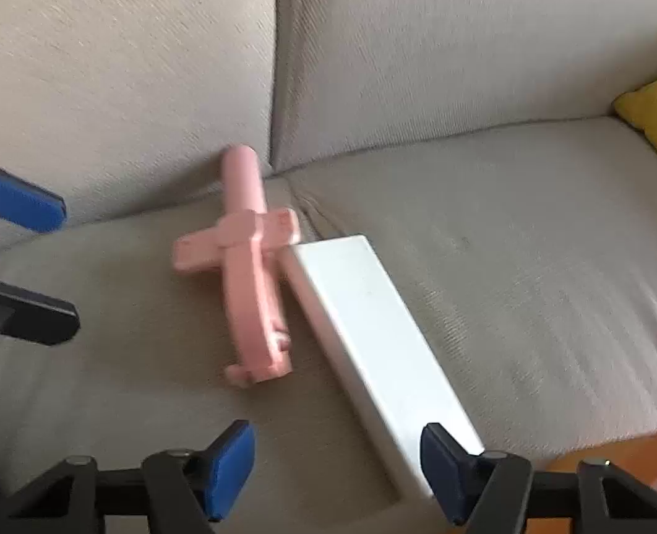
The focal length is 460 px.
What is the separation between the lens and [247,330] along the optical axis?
9.97 inches

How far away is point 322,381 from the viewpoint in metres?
0.272

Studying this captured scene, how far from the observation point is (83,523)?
5.8cm

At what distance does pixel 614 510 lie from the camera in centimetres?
6.4

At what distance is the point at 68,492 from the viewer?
0.072m

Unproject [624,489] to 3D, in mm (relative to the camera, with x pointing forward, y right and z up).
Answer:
(65, 55, -40)

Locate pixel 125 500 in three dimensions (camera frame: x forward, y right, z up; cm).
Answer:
(7.8, -4.2, -4.6)

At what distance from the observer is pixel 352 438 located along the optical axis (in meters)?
0.257

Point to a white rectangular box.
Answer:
(385, 351)

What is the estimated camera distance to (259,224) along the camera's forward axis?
0.948 ft

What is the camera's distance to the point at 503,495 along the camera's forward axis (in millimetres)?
71
